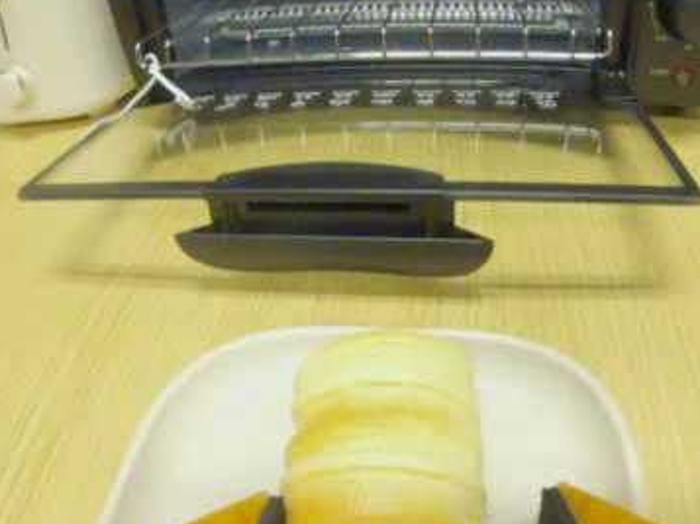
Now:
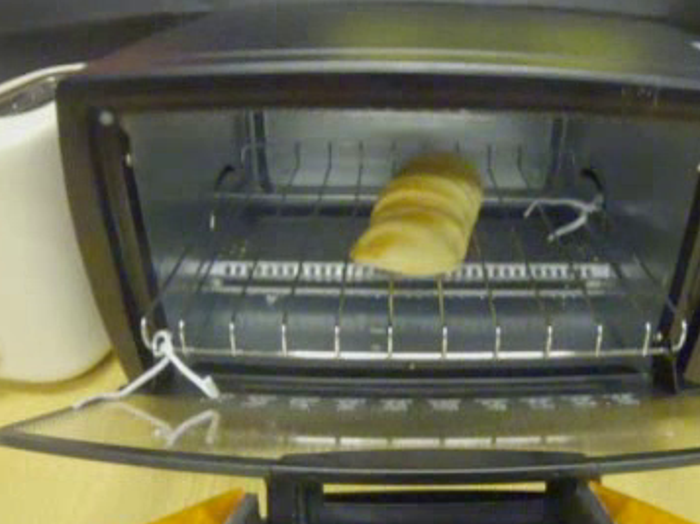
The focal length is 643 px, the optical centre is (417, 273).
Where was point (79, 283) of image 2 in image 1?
[105, 27]
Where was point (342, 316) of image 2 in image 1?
[323, 38]
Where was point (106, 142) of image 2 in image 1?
out of view
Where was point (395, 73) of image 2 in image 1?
out of view
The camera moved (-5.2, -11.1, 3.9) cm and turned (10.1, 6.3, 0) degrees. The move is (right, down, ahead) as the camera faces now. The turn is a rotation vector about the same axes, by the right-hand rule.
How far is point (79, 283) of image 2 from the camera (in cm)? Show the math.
Match in image 1: (105, 27)
Lens distortion: too large to triangulate
Depth ≈ 27.7 cm
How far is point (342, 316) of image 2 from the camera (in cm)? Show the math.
Match in image 1: (323, 38)
Lens distortion: too large to triangulate
Depth ≈ 29.9 cm
